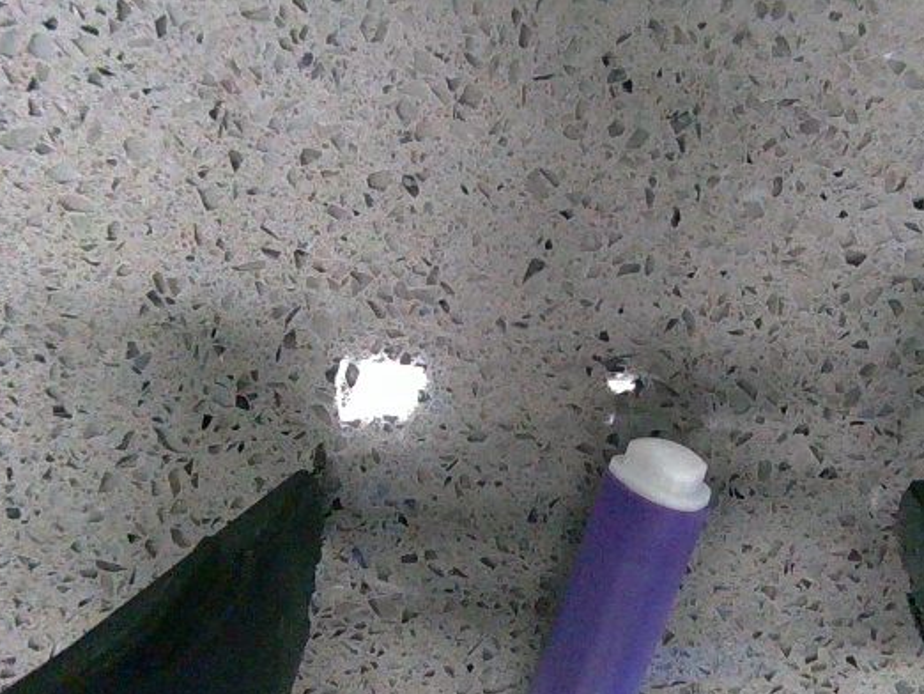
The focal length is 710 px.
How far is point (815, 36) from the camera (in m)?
0.099
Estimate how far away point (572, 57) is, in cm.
9.6
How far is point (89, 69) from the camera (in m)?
0.091
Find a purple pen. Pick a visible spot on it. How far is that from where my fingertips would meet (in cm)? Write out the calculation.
Where the fingertips would meet: pixel (599, 495), depth ~ 10.2 cm
Purple pen: pixel (650, 508), depth ~ 9.6 cm
Ahead = object depth - fingertip depth = 9.6 - 10.2 = -0.6 cm
Right of the fingertips ~ 0.6 cm
Down from the fingertips ~ 0.1 cm
Distance = sqrt(ahead**2 + right**2 + down**2) = sqrt((-0.6)**2 + 0.6**2 + 0.1**2) = 0.9 cm
